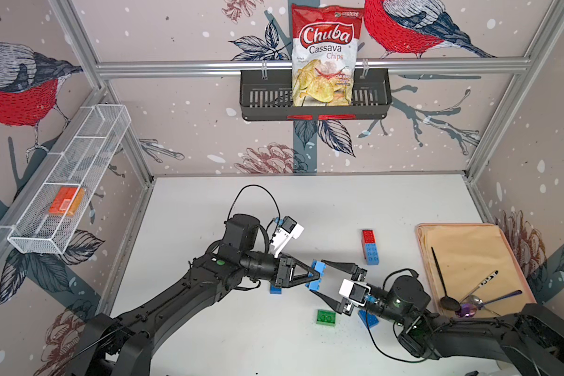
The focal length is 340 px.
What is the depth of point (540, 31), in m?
0.88
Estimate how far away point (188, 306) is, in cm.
53.4
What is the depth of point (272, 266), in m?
0.71
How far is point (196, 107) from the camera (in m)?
1.08
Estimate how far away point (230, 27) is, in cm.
89.2
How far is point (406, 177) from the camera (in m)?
1.25
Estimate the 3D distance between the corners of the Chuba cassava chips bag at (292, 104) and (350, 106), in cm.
15.4
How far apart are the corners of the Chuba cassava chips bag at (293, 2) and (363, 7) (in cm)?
17.7
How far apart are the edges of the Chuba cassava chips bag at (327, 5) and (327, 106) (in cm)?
24.6
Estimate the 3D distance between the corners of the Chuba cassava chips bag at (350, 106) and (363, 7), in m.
0.24
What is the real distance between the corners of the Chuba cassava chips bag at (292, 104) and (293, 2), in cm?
24.8
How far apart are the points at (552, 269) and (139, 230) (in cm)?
119.3
